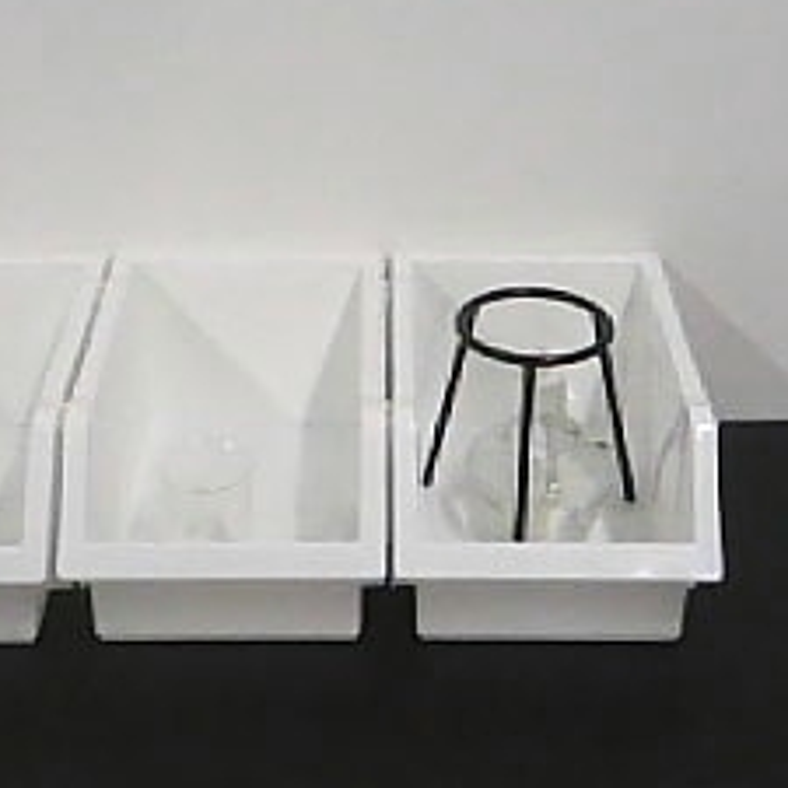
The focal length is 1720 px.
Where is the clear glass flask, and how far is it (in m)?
(572, 502), 0.910 m
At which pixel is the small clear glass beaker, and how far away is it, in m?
(208, 471), 0.972 m
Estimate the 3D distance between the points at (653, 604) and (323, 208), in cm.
29.9
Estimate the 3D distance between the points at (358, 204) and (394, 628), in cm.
24.9
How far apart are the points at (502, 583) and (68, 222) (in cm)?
33.7
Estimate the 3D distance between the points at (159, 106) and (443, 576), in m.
0.317
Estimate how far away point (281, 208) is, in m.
0.983
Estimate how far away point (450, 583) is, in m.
0.815
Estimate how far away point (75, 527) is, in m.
0.808
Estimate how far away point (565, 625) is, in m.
0.836
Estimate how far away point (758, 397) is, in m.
1.026
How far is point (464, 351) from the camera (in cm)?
99.4
